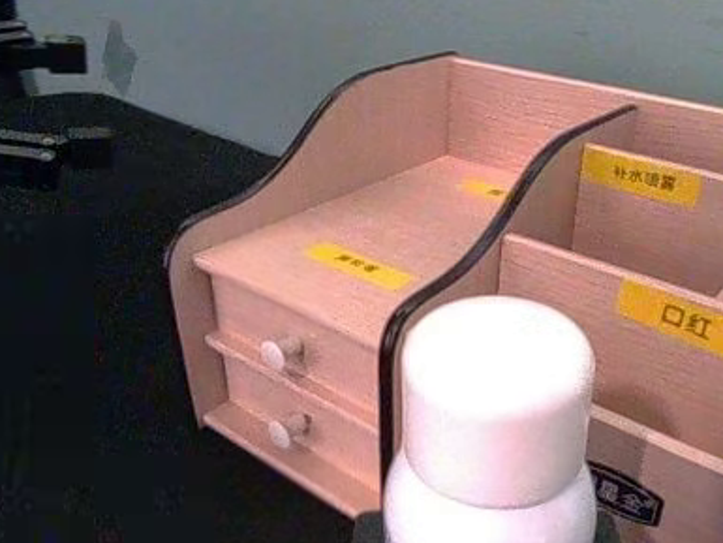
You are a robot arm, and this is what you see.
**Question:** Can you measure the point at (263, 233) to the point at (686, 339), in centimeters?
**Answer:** ~17.9 centimeters

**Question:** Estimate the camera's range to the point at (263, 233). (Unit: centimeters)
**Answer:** Maybe 32.5 centimeters.

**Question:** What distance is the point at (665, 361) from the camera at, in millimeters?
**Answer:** 239 millimeters from the camera.

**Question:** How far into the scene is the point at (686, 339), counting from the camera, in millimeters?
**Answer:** Approximately 230 millimeters.

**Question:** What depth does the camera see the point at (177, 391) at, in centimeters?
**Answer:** Looks like 36.6 centimeters.

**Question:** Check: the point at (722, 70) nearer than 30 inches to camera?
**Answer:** yes

